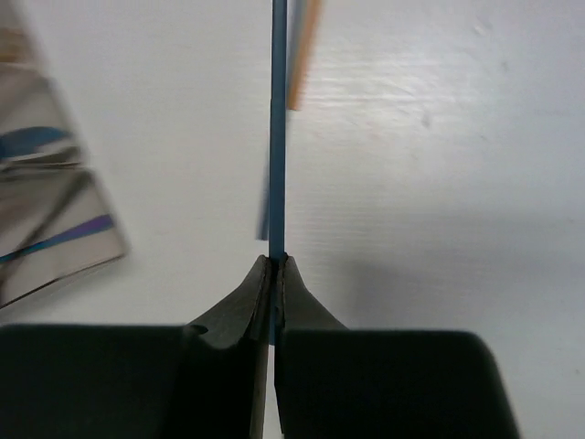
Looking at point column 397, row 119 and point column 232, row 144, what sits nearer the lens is point column 397, row 119.
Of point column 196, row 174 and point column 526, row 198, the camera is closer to point column 526, row 198.
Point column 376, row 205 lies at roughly 22.3 cm from the camera.
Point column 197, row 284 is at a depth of 27.1 cm.
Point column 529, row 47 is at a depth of 18.6 cm.
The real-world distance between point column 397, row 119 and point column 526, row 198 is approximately 8.4 cm.
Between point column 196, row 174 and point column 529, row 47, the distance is 21.3 cm.
